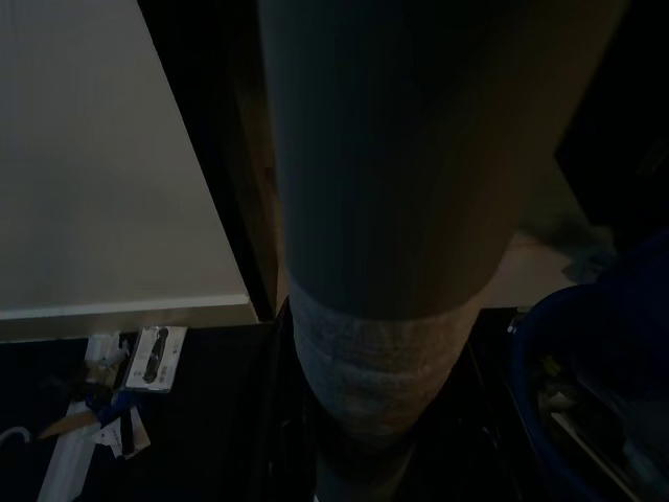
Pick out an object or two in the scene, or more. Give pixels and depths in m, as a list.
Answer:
- grey broom handle (387, 252): 0.051 m

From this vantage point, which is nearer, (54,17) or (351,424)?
(351,424)

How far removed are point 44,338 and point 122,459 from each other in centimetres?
31.3

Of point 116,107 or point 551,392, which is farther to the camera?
point 551,392

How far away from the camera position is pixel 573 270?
86.6 centimetres

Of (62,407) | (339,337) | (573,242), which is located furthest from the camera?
(573,242)

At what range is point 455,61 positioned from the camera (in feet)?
0.125

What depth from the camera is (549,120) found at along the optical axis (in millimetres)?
43

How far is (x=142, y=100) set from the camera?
440mm

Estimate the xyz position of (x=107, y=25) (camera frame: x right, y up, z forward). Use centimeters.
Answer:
(-20.6, 20.2, 37.7)

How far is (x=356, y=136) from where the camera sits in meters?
0.044

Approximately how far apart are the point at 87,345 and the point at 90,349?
0.076 feet

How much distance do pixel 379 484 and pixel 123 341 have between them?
842 millimetres

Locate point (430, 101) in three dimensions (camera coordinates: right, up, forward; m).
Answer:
(0.009, 0.014, 0.040)

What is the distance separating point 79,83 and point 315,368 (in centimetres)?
47.5

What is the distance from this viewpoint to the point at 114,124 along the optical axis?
0.461m

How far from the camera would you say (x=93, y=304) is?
765mm

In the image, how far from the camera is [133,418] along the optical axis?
27.87 inches
